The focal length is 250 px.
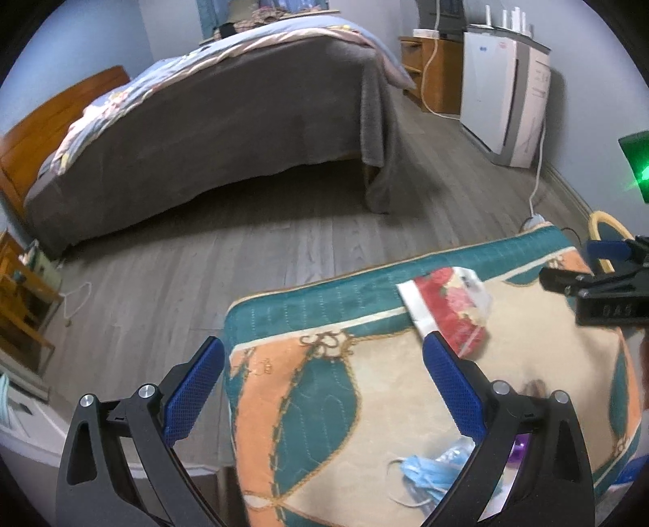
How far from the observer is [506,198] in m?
0.676

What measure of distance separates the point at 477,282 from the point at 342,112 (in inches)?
19.40

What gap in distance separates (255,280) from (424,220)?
478 millimetres

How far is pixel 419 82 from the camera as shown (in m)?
1.120

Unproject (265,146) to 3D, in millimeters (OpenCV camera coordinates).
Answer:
(-155, -315, 582)

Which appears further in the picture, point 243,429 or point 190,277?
point 190,277

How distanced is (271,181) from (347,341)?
771 mm

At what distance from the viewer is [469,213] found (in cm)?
64.8

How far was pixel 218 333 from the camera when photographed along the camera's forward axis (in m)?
0.517

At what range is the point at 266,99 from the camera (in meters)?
0.492

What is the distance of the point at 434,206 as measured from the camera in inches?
26.81

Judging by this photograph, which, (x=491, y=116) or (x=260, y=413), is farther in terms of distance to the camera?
(x=491, y=116)

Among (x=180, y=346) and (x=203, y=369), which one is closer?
(x=203, y=369)

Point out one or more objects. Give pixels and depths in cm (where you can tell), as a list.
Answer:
- grey cover (203, 133): 54.6 cm
- patterned cloth-covered table (325, 405): 20.2 cm
- wooden cabinet (438, 73): 99.2 cm
- white appliance (507, 97): 56.9 cm
- blue face mask (426, 478)

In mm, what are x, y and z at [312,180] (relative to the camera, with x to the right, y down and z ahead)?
(-43, -304, 831)

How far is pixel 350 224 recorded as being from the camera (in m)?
0.670

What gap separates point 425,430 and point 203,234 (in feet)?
2.561

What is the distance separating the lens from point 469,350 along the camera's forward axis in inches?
7.74
